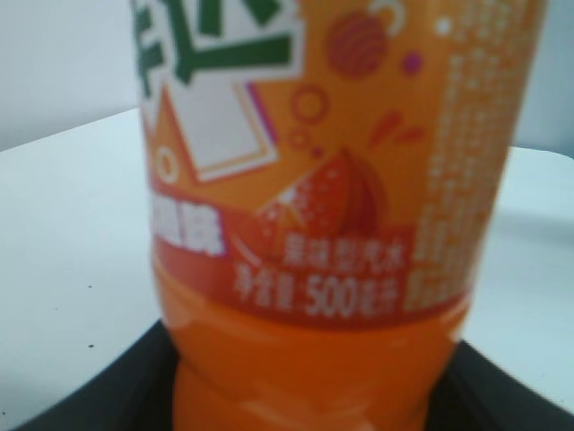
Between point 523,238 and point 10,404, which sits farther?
point 523,238

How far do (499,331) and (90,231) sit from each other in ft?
0.967

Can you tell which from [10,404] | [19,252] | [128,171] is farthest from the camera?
[128,171]

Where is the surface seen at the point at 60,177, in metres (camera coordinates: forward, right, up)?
(0.421, -0.217, 0.024)

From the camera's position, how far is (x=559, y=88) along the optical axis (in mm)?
504

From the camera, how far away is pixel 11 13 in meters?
0.508

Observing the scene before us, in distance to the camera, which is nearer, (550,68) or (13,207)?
(13,207)

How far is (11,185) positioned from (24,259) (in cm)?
12.6

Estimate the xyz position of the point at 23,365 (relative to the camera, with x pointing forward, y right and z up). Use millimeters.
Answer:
(227, -136, -83)

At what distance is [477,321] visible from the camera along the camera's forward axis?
0.878ft

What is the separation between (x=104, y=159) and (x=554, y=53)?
19.89 inches

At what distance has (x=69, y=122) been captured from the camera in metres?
0.614

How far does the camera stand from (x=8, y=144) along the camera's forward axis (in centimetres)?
55.4

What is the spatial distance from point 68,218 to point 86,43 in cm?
34.5

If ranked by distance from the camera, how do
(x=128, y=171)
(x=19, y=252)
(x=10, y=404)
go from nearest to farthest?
1. (x=10, y=404)
2. (x=19, y=252)
3. (x=128, y=171)

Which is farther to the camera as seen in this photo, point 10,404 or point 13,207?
point 13,207

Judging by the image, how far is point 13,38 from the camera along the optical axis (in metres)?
0.520

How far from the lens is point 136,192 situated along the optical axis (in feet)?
1.345

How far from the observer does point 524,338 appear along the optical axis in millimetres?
258

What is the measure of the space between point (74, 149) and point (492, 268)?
42.6 cm

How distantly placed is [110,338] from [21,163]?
0.903 feet

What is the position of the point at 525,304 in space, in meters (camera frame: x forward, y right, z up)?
(0.286, 0.151, -0.065)

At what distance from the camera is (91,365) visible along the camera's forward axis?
0.230 meters
